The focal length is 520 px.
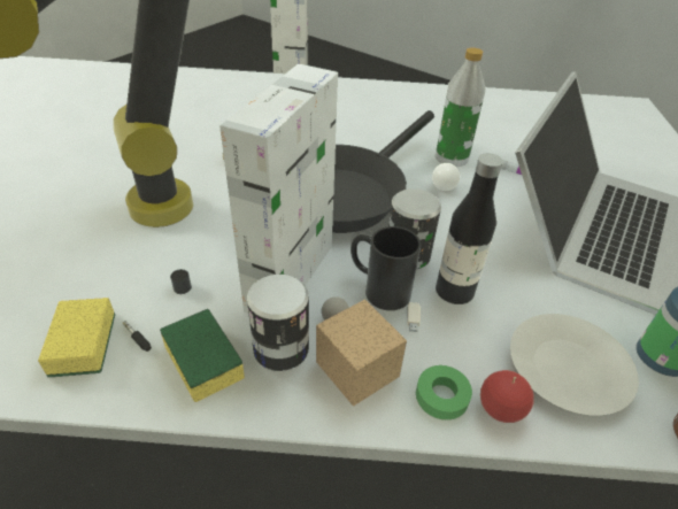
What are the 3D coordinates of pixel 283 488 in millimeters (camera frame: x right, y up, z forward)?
(-134, -564, 1245)

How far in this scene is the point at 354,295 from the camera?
777 mm

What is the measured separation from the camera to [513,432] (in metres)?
0.620

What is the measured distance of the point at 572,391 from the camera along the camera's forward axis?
0.661 m

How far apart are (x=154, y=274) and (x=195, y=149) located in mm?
361

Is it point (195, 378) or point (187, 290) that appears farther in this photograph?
point (187, 290)

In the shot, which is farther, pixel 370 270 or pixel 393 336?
pixel 370 270

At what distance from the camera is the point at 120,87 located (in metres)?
1.255

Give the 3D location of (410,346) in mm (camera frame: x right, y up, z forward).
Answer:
(99, -126, 710)

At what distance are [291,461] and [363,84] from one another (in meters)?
0.966

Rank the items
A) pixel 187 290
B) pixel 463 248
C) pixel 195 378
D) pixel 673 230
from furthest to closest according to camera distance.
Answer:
pixel 673 230, pixel 187 290, pixel 463 248, pixel 195 378

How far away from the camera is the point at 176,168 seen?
3.314 feet

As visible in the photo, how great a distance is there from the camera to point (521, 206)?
961mm

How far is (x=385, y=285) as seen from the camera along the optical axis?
72.5 cm

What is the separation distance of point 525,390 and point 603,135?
0.811m

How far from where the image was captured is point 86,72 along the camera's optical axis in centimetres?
130.9

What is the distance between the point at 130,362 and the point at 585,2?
102.29 inches

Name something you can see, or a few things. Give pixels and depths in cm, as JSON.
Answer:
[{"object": "sponge", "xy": [202, 354], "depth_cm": 64.3}, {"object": "laptop", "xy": [607, 214], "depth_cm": 93.1}, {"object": "can", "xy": [417, 218], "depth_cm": 74.8}]
